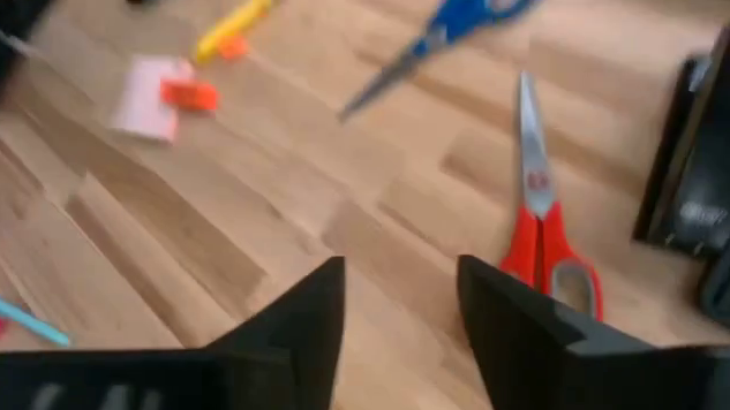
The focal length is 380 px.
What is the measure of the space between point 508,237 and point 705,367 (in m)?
0.21

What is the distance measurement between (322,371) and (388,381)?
0.18m

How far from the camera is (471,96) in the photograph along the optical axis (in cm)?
26.6

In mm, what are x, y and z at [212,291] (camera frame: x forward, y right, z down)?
(296, -120, 69)

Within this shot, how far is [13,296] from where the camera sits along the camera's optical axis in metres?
0.36

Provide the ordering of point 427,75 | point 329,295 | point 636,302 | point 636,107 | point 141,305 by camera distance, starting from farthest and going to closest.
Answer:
1. point 141,305
2. point 427,75
3. point 636,107
4. point 636,302
5. point 329,295

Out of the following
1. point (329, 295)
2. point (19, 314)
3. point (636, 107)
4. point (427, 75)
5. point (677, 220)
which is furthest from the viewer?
point (19, 314)

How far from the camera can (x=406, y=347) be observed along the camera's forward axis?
24.2 centimetres

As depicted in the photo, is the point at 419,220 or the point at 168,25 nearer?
the point at 419,220

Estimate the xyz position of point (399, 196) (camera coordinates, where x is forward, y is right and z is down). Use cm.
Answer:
(26.5, 2.5, -0.6)

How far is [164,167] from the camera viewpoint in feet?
1.12

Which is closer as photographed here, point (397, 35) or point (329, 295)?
point (329, 295)

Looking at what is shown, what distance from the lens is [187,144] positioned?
33.9cm

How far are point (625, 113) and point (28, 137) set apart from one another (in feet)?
1.85

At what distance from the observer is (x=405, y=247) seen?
25.6 cm

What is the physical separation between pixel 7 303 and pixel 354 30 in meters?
0.42

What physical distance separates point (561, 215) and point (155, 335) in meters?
0.32

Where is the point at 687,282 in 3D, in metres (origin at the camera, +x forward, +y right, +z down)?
(0.203, 0.179, 0.043)

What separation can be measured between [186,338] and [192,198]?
4.49 inches

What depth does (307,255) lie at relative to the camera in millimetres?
278

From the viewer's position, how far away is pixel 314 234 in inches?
11.00

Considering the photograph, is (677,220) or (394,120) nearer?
(677,220)

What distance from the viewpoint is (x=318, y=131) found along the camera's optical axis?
0.977 ft
